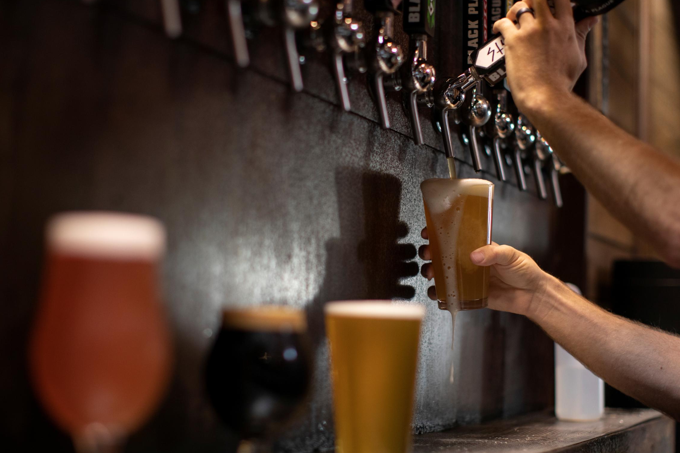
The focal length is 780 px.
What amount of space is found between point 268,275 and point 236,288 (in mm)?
66

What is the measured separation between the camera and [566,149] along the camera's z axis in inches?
48.4

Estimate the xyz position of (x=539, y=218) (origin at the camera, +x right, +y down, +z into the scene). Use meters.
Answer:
(0.55, -0.02, 2.16)

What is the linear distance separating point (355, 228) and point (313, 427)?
0.33 m

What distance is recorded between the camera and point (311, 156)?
117 cm

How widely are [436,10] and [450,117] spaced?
0.75 ft

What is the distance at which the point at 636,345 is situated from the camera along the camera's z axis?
1662 millimetres

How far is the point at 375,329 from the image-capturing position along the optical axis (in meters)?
0.90

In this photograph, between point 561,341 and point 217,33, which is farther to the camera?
point 561,341

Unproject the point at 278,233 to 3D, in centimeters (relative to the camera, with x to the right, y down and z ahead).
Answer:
(-9, 1, 108)

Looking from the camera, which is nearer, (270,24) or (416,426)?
(270,24)

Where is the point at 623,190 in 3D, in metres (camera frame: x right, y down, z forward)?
(0.43, -0.05, 1.17)

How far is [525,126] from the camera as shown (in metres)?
1.82

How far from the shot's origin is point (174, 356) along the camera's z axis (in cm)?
91

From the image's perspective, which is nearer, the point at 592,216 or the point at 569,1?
the point at 569,1

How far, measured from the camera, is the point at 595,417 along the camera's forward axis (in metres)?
1.88

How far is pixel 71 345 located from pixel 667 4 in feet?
13.5

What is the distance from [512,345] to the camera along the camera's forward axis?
2.00 metres

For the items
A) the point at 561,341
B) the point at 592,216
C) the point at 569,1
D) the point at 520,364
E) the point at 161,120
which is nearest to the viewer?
the point at 161,120

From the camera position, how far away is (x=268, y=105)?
42.3 inches

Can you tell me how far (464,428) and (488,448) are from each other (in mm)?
359

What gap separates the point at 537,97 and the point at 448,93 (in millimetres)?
236

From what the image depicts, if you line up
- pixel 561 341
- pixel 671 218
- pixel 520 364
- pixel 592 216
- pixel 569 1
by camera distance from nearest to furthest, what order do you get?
pixel 671 218, pixel 569 1, pixel 561 341, pixel 520 364, pixel 592 216
